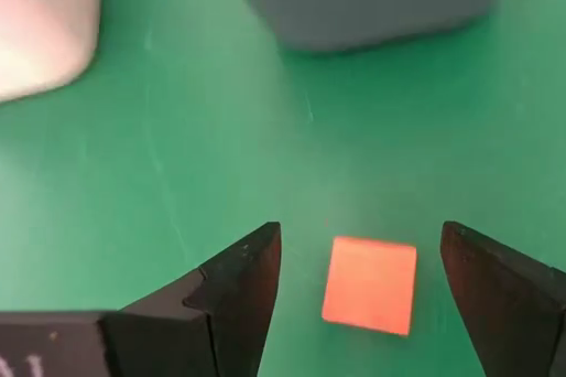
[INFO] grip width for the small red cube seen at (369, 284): 2.9 cm
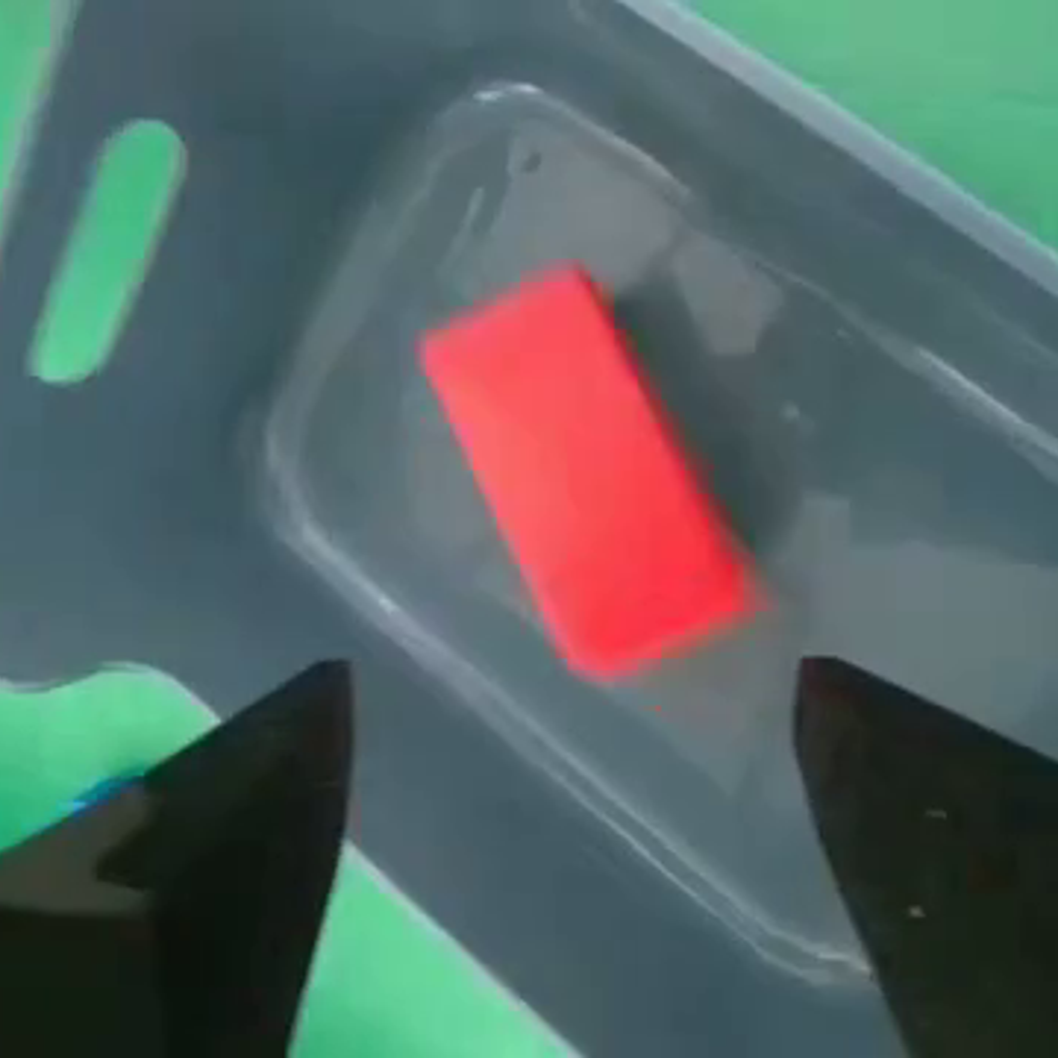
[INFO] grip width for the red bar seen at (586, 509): 3.2 cm
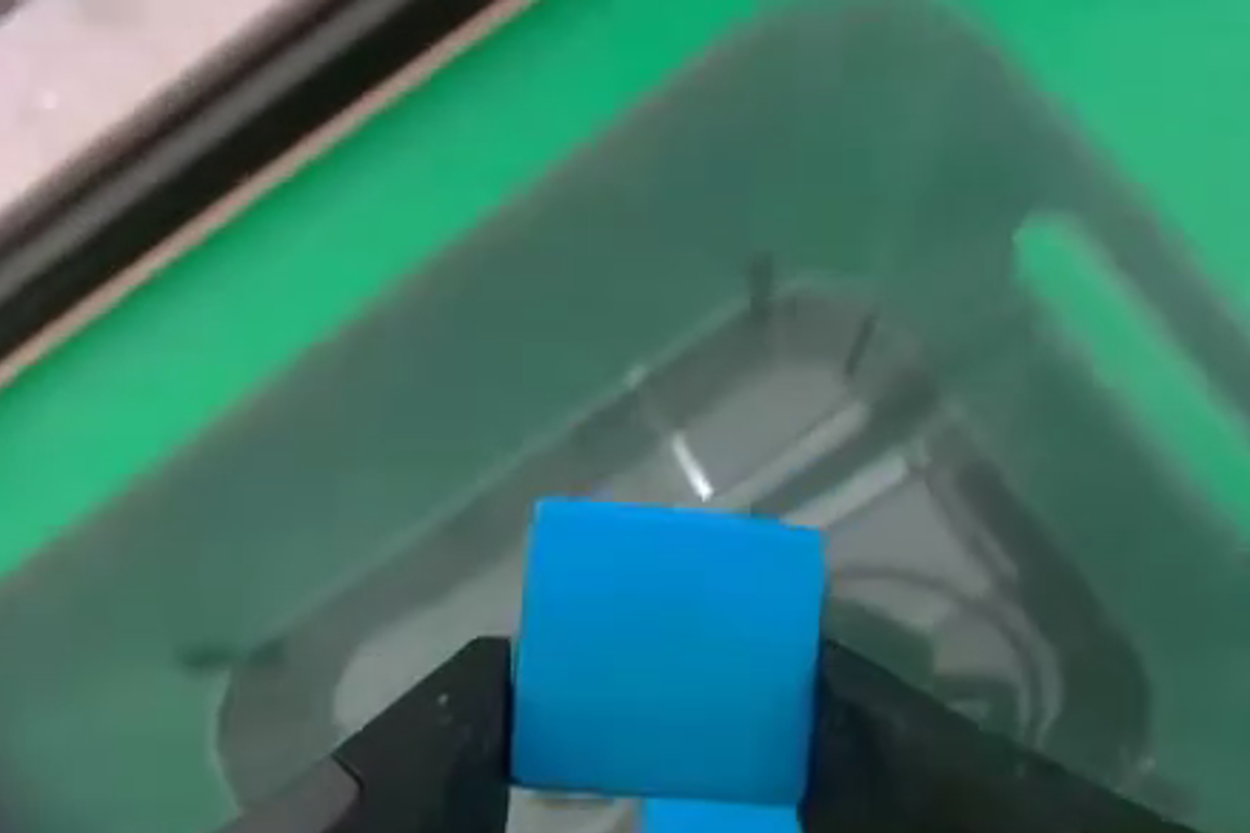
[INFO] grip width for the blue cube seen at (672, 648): 3.0 cm
